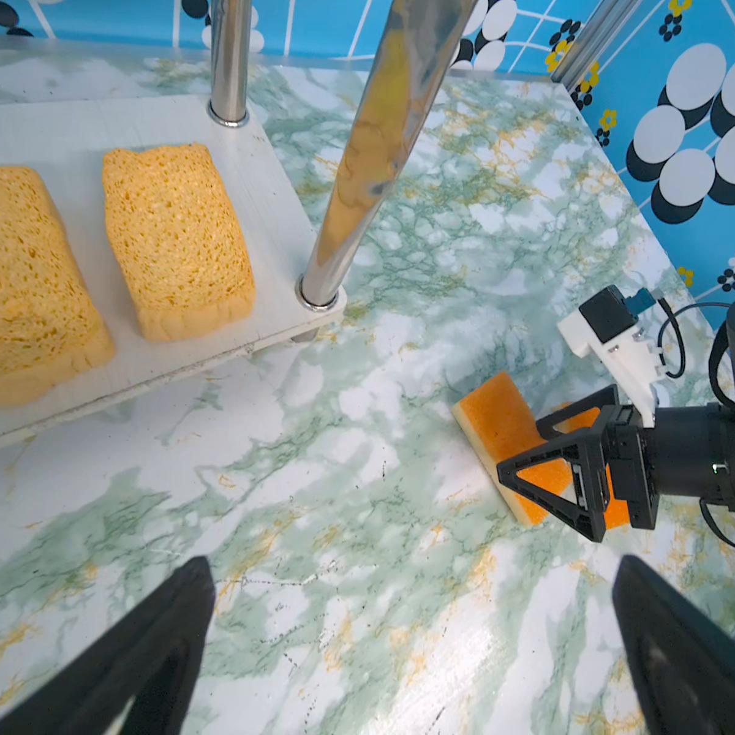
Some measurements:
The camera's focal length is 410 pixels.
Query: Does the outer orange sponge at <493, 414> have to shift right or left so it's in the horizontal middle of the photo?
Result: Left.
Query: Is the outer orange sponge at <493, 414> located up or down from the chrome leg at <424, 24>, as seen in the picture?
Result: Down.
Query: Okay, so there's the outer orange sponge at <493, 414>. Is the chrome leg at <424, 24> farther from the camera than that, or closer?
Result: Closer.
